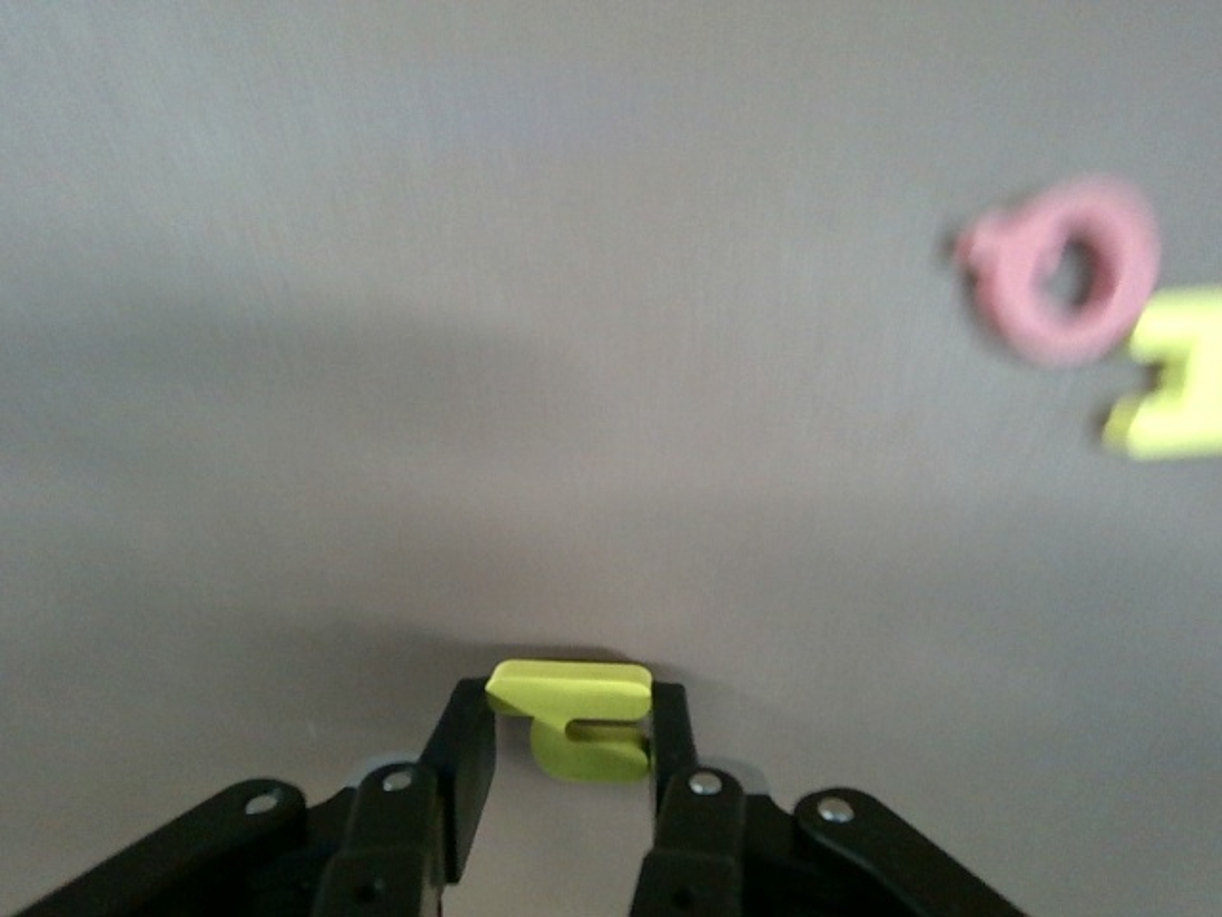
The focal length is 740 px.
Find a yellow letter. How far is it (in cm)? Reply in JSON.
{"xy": [1173, 421], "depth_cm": 15.3}
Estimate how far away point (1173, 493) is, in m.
0.163
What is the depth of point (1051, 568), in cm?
16.5
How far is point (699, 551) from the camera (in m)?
0.163
